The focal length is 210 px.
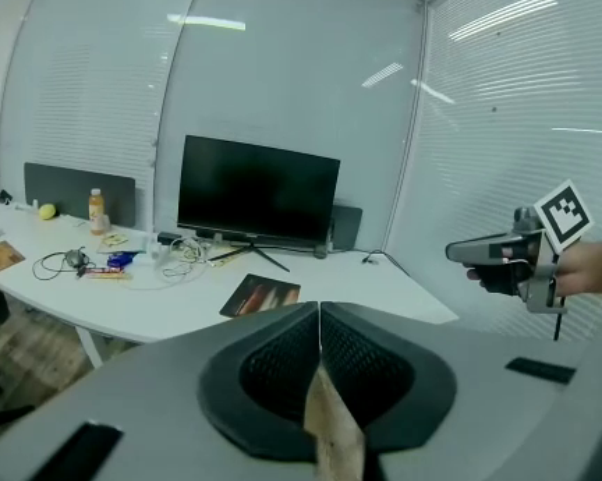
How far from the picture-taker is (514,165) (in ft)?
1.583

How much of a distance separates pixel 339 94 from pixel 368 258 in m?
0.867

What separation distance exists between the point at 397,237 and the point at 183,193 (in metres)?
1.094

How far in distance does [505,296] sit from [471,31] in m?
1.167

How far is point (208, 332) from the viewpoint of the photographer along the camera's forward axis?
8.0 cm

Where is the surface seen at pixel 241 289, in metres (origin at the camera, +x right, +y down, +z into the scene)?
(-0.197, 0.165, 0.705)

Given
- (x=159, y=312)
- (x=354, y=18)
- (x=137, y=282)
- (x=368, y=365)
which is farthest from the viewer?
(x=354, y=18)

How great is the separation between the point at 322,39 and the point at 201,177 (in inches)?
34.25

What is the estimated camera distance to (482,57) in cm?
48.6

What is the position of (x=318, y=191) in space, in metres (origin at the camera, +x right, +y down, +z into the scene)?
(0.069, -0.195, 0.826)

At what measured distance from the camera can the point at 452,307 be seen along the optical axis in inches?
29.95

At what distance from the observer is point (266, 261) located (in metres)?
0.916

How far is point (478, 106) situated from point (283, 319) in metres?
1.044

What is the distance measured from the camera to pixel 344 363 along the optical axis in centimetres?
9.4

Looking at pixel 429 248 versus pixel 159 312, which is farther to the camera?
pixel 429 248

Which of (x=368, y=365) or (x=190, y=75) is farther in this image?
(x=190, y=75)

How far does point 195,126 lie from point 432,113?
1170 millimetres

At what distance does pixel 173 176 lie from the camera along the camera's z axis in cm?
87.0

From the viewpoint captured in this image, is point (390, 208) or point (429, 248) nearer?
point (429, 248)

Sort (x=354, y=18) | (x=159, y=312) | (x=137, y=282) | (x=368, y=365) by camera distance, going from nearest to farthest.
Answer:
(x=368, y=365), (x=159, y=312), (x=137, y=282), (x=354, y=18)

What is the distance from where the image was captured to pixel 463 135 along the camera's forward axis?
0.678m

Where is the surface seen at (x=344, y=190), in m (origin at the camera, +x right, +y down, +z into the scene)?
(0.226, -0.256, 1.044)

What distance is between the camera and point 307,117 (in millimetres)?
874
